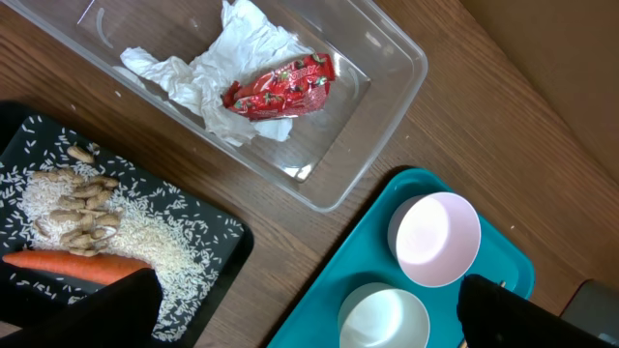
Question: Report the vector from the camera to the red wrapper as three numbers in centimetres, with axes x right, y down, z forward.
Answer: (-2.4, -8.1, 31.0)

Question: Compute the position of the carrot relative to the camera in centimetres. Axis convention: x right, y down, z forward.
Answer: (-21.7, 9.7, 32.2)

